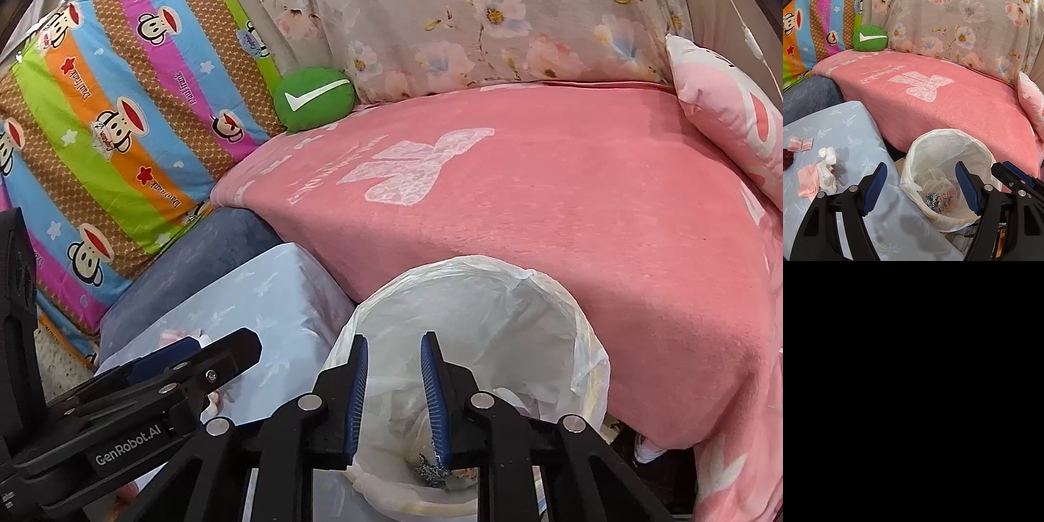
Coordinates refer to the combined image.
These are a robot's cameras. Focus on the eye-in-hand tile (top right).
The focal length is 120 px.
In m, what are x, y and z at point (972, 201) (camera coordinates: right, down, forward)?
(0.042, 0.052, 0.072)

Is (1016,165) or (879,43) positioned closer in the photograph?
(1016,165)

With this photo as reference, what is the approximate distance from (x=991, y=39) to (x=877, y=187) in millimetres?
950

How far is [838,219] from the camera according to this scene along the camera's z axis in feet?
0.521

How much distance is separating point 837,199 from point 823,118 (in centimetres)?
38.7

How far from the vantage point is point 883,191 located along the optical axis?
220mm

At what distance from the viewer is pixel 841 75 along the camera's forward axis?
52.6 cm

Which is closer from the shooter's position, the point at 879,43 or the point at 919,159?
the point at 919,159

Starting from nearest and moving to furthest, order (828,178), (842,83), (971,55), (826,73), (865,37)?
(828,178) → (842,83) → (826,73) → (971,55) → (865,37)

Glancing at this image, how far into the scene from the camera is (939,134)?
1.095ft

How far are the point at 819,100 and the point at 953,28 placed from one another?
0.979 metres

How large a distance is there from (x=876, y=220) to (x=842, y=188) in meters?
0.097

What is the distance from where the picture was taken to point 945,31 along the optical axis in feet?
2.157

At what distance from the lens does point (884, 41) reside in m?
0.933

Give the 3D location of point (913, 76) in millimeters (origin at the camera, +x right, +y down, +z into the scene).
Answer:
(-2, -246, 525)

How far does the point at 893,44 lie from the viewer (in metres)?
0.946

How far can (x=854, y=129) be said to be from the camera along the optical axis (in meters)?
0.328

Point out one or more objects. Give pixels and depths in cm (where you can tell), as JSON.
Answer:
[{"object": "green round cushion", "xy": [870, 38], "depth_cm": 84.9}, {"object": "white crumpled tissue", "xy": [827, 166], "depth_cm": 19.3}, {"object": "blue-covered table", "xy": [848, 130], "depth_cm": 32.3}, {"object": "pink paper", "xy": [808, 181]}, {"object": "white-lined trash bin", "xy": [983, 148], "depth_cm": 30.5}, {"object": "pink pillow", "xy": [1036, 108]}]
